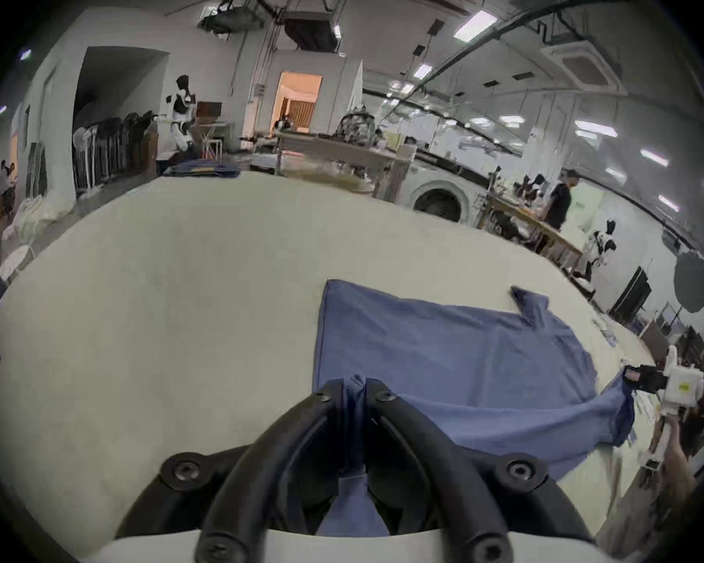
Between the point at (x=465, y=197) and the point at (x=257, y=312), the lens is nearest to the point at (x=257, y=312).
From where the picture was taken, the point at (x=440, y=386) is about 23.2 centimetres away.
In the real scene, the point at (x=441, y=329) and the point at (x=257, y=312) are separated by 25.9 centimetres, point to point.
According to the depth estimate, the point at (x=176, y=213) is 38.5 centimetres from the camera.
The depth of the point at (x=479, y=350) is 29.6 centimetres.
